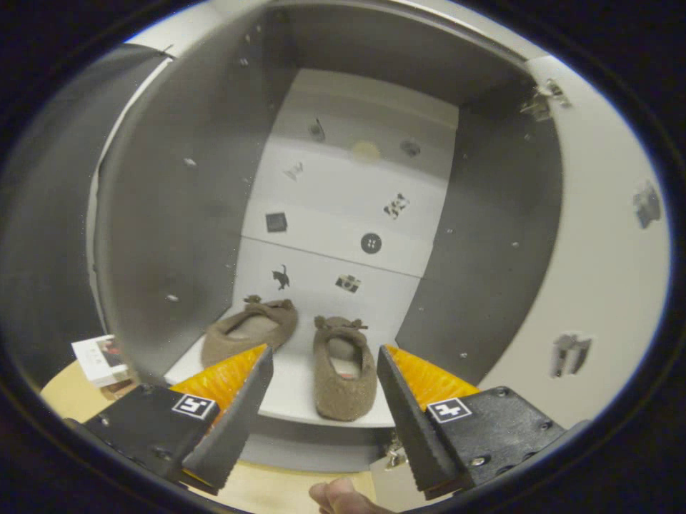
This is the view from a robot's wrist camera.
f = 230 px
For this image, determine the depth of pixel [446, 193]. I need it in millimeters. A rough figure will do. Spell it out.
Three hundred ninety millimetres.

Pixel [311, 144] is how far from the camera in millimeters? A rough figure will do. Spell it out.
Three hundred fifty-five millimetres.

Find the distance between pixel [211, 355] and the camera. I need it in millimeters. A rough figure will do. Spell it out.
One hundred ninety-two millimetres.

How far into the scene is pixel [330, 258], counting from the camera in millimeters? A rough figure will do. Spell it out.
Three hundred ninety-eight millimetres.

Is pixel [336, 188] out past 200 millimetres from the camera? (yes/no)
Yes.

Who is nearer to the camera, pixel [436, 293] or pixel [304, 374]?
Pixel [304, 374].

